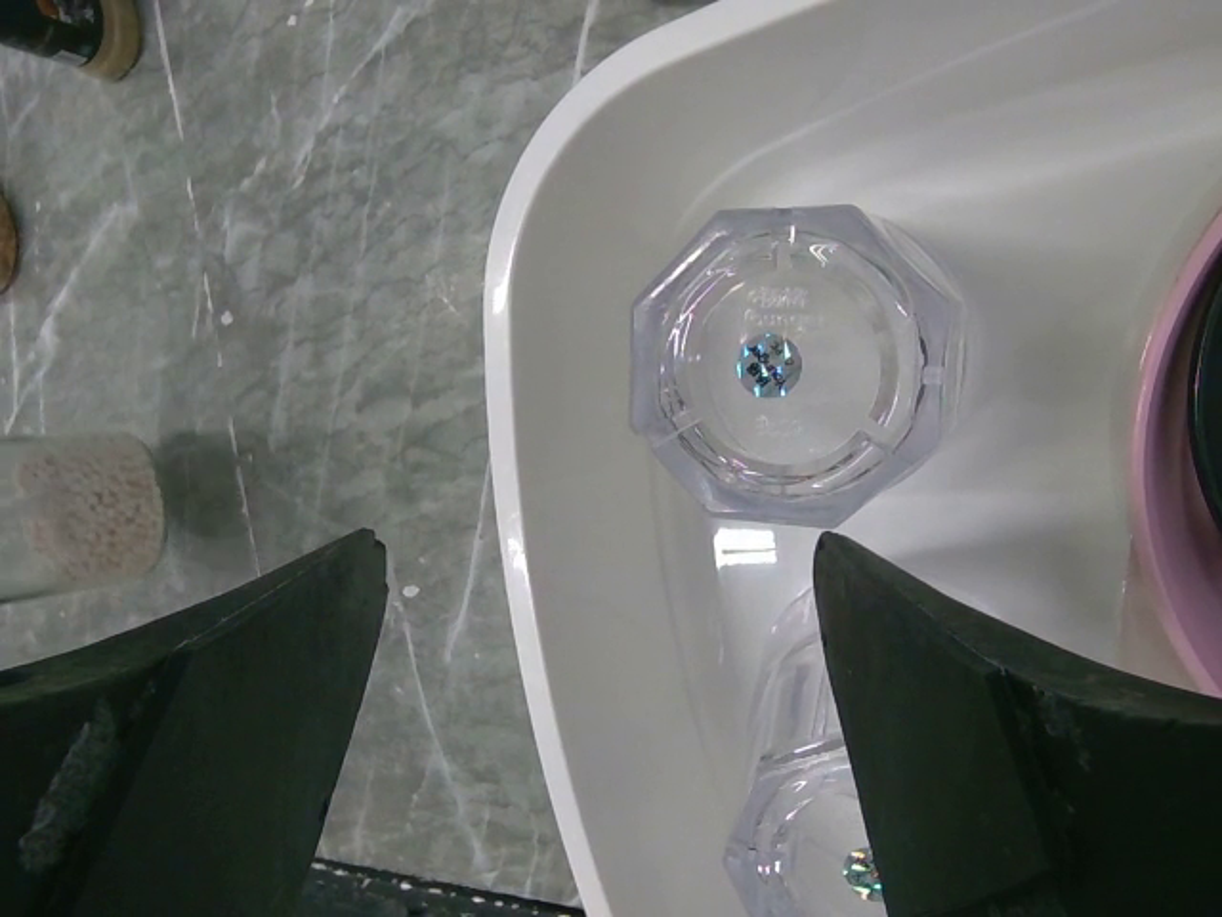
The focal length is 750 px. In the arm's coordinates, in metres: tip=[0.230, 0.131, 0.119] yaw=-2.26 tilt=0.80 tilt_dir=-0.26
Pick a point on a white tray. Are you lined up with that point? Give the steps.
White tray: at (1037, 138)
Spot straight below the gripper: (741, 462)
Offset right in the image ≈ 0.079 m
Offset up in the image ≈ 0.093 m
Image right, in the arm's axes = (cos(yaw), sin(yaw)) = (cos(-2.26), sin(-2.26)) = (-0.636, -0.772)
Image up, in the arm's axes = (-sin(yaw), cos(yaw)) = (0.772, -0.636)
Move = offset right · image right + offset up · image up = 0.079 · (-0.636, -0.772) + 0.093 · (0.772, -0.636) = (0.022, -0.120) m
Goal = tip + move = (0.230, 0.131) + (0.022, -0.120) = (0.252, 0.011) m
Distance to move = √(0.022² + (-0.120)²) = 0.122 m
Lined up (within 0.02 m)? 0.122 ≥ 0.02, so no
